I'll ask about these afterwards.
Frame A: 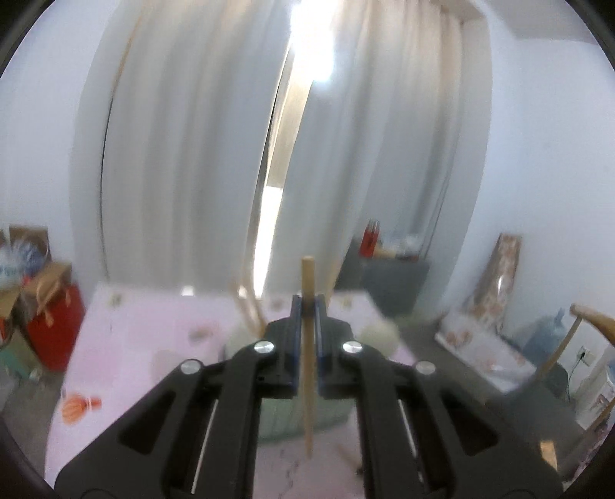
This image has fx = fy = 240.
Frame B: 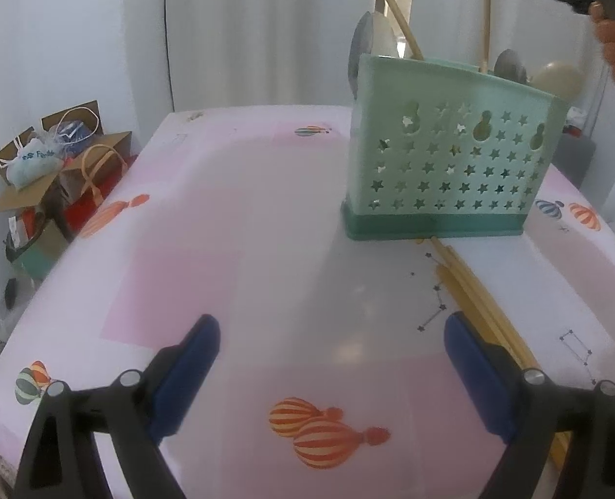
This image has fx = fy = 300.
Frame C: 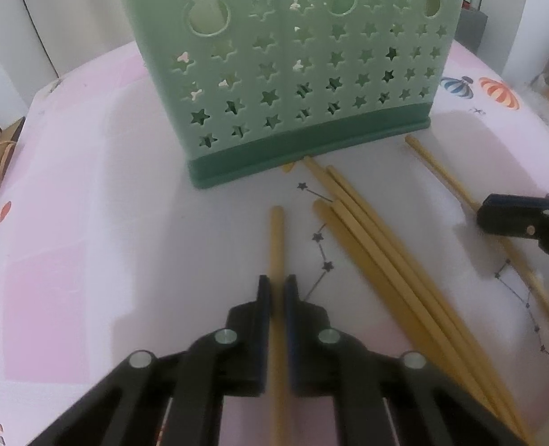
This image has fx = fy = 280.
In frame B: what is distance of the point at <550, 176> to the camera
Relative to the camera, the point at <550, 176> sits at a depth of 350 mm.

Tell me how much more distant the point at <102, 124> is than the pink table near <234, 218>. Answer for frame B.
The point at <102, 124> is farther from the camera than the pink table near <234, 218> by 579 mm.

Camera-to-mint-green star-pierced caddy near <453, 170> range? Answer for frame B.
The camera depth at the mint-green star-pierced caddy near <453, 170> is 203 mm.

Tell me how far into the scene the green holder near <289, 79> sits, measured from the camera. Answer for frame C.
The green holder near <289, 79> lies at roughly 125 mm from the camera.

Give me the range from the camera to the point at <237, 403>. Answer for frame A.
The depth of the point at <237, 403> is 59 mm.

